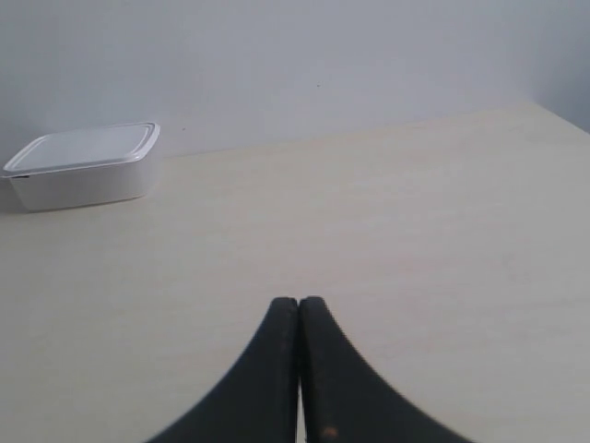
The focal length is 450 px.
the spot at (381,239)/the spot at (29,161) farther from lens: The spot at (29,161)
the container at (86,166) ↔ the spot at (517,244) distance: 50.0 centimetres
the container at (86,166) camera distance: 57.4 centimetres
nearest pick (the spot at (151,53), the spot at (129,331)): The spot at (129,331)
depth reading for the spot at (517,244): 43.3 centimetres
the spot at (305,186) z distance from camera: 57.8 centimetres
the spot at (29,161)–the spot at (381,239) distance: 46.6 centimetres
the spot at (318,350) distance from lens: 8.9 centimetres
